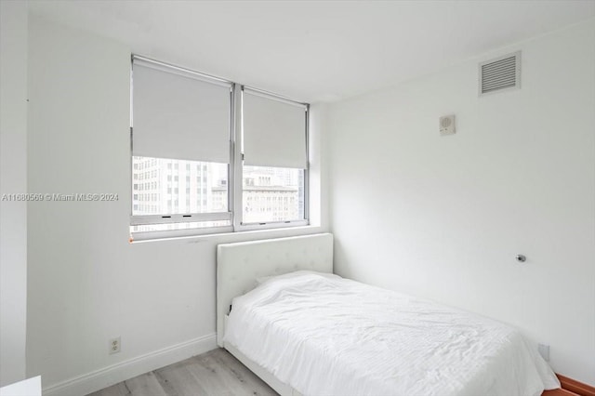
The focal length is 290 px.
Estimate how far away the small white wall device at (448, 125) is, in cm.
258.0
